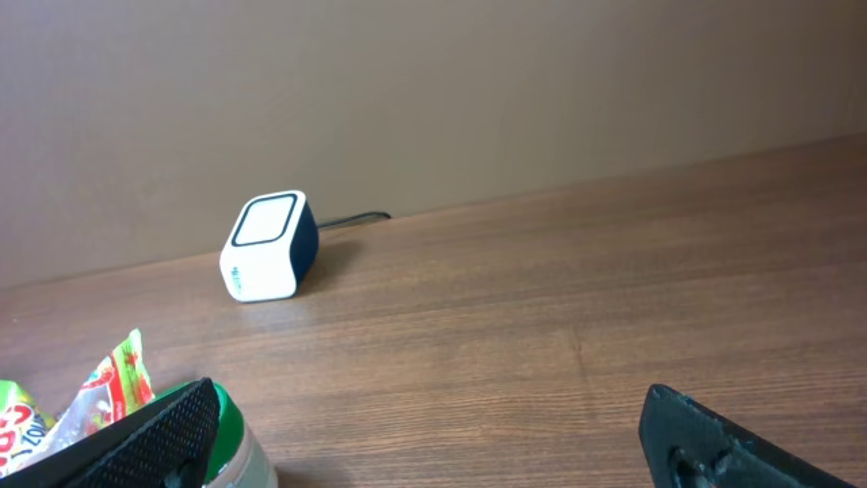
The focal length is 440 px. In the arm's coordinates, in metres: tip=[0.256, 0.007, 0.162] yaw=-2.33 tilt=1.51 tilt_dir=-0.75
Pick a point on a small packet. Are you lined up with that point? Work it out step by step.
Small packet: pixel (25, 426)
Spot straight below the gripper: below the picture
Error right in the picture ~ -0.338 m
Error up in the picture ~ 0.155 m
Picture right, in the arm's axes = (cos(yaw), sin(yaw)) = (cos(-2.33), sin(-2.33)) = (-0.688, -0.725)
Picture up, in the arm's axes = (-sin(yaw), cos(yaw)) = (0.725, -0.688)
Move = error right * picture right + error up * picture up = -0.338 * (-0.688, -0.725) + 0.155 * (0.725, -0.688) = (0.345, 0.138) m
New position = tip + move = (0.256, 0.007) + (0.345, 0.138) = (0.601, 0.145) m
Distance to move = sqrt(0.345**2 + 0.138**2) = 0.372 m
Lined up (within 0.02 m)? 0.372 >= 0.02, so no
